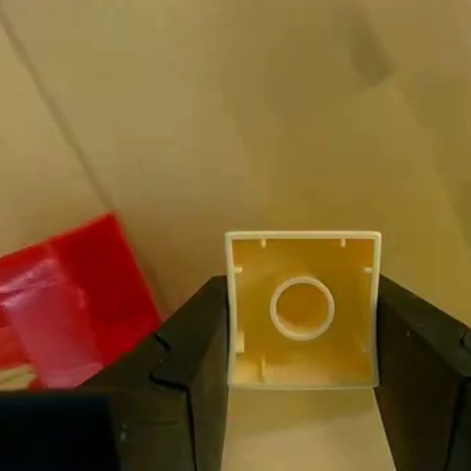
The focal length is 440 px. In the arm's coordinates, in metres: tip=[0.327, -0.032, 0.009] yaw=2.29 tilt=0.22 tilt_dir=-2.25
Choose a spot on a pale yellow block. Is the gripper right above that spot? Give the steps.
Pale yellow block: pixel (304, 309)
Spot straight below the gripper: (305, 302)
Error right in the picture ≈ -0.001 m
Error up in the picture ≈ 0.002 m
Picture right, in the arm's axes = (cos(yaw), sin(yaw)) = (cos(2.29), sin(2.29)) = (-0.659, 0.752)
Picture up, in the arm's axes = (-sin(yaw), cos(yaw)) = (-0.752, -0.659)
Move = error right · picture right + error up · picture up = -0.001 · (-0.659, 0.752) + 0.002 · (-0.752, -0.659) = (-0.001, -0.002) m
Target = tip + move = (0.327, -0.032) + (-0.001, -0.002) = (0.326, -0.034) m
Length of the move = √((-0.001)² + (-0.002)²) = 0.002 m
Lined up (within 0.02 m)? 0.002 < 0.02, so yes
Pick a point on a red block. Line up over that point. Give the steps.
Red block: pixel (56, 305)
Spot straight below the gripper: (305, 302)
Error right in the picture ≈ -0.060 m
Error up in the picture ≈ 0.000 m
Picture right, in the arm's axes = (cos(yaw), sin(yaw)) = (cos(2.29), sin(2.29)) = (-0.659, 0.752)
Picture up, in the arm's axes = (-sin(yaw), cos(yaw)) = (-0.752, -0.659)
Move = error right · picture right + error up · picture up = -0.060 · (-0.659, 0.752) + 0.000 · (-0.752, -0.659) = (0.040, -0.045) m
Target = tip + move = (0.327, -0.032) + (0.040, -0.045) = (0.367, -0.077) m
Length of the move = √(0.040² + (-0.045)²) = 0.060 m
Lined up before moving (within 0.02 m)? 0.060 ≥ 0.02, so no
